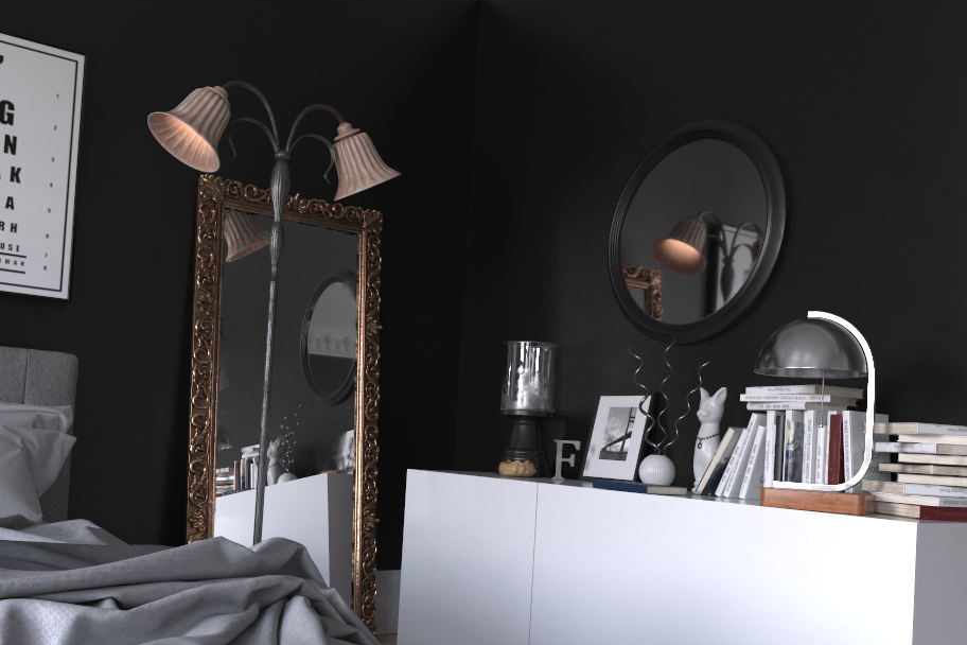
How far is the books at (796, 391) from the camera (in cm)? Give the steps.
Endpoints: (744, 392), (864, 391)
Actual size ≈ 40.7 cm
Size in the image = sqrt((864 - 744)^2 + (392 - 391)^2) = 120 px
Focal length ≈ 940 px
Depth = focal length * actual size / size in the image = 940 * 40.7 / 120 = 318.8 cm
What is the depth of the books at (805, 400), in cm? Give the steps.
Endpoints: (739, 398), (857, 401)
Actual size ≈ 39.8 cm
Size in the image = sqrt((857 - 739)^2 + (401 - 398)^2) = 118 px
Depth = focal length * actual size / size in the image = 940 * 39.8 / 118 = 317.1 cm
